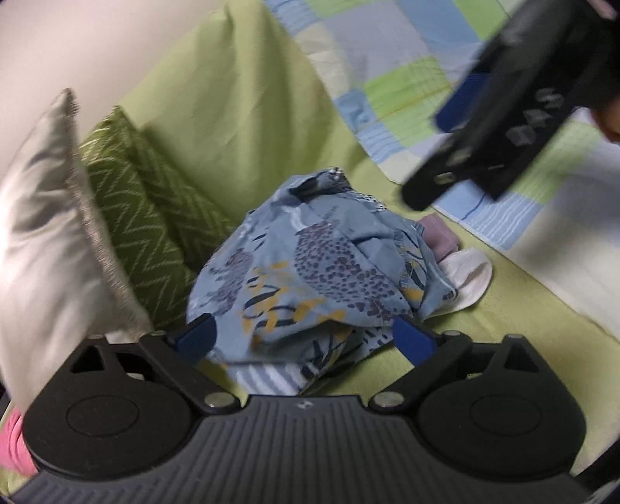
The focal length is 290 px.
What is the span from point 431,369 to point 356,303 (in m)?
0.091

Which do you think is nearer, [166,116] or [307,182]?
[307,182]

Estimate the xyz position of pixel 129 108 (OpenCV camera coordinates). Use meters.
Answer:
(-0.350, -0.276, 0.445)

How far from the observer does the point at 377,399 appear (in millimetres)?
59

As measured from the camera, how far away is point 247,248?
0.954 feet

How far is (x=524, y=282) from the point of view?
173mm

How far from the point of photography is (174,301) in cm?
35.3

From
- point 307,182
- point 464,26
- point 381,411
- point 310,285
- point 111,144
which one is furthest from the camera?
point 464,26

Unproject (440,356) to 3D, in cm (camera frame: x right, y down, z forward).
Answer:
(4.1, 3.3, 7.7)

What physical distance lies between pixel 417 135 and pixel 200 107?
39.4cm

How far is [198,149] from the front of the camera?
0.490 meters

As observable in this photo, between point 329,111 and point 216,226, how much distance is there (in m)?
0.304

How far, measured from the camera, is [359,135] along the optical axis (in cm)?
46.2

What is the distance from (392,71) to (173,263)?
48.2cm

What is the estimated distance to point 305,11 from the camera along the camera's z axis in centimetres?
38.8

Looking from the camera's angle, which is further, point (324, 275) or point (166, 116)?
point (166, 116)

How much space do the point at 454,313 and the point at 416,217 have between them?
14.9 cm

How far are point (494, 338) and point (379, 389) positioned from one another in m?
0.093

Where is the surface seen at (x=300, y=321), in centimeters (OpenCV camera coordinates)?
(-0.3, 4.2, 15.9)

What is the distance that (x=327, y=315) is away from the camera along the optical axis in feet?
0.515

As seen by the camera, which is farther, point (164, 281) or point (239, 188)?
point (239, 188)

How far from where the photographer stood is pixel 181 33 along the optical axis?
0.513m

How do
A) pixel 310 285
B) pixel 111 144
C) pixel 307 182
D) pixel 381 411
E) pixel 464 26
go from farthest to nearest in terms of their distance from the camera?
pixel 464 26 > pixel 111 144 > pixel 307 182 > pixel 310 285 > pixel 381 411
